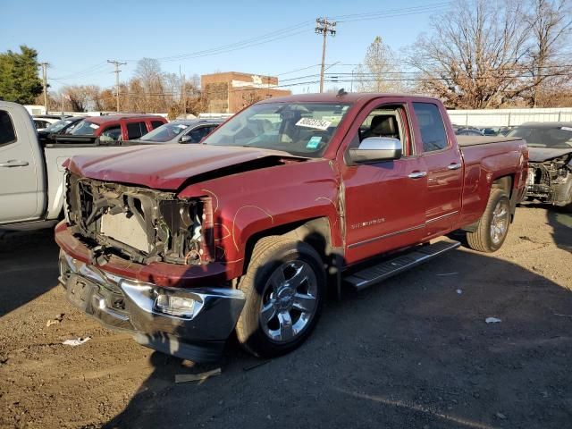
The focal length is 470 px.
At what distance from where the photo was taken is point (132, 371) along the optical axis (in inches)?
136

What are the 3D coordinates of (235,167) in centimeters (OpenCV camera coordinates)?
(-35, -33, 327)

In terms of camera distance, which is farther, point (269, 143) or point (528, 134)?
point (528, 134)

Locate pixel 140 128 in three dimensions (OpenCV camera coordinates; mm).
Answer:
(-3716, -2207, 11922)

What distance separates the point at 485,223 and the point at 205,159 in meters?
4.32

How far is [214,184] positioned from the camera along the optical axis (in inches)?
120

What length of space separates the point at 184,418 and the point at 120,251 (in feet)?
4.12

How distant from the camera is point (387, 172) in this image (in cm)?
429

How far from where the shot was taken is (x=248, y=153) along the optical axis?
11.8 feet

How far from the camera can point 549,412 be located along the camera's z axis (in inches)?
119

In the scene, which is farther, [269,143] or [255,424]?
[269,143]

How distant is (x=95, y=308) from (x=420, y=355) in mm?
2537

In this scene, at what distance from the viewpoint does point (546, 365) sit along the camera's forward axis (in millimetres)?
3604

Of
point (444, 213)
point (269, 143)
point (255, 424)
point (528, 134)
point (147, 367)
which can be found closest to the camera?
point (255, 424)

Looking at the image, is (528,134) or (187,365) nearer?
(187,365)

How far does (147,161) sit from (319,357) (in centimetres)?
202

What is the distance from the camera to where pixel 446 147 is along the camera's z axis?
525 centimetres

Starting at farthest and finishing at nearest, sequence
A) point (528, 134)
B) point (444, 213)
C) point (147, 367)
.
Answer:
1. point (528, 134)
2. point (444, 213)
3. point (147, 367)

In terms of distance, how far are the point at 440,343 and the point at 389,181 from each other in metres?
1.48

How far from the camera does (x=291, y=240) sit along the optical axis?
11.7 feet

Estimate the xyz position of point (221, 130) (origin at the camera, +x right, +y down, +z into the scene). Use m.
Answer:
(-0.70, -0.90, 5.02)

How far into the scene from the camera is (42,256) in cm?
627

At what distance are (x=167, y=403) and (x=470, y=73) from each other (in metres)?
55.2
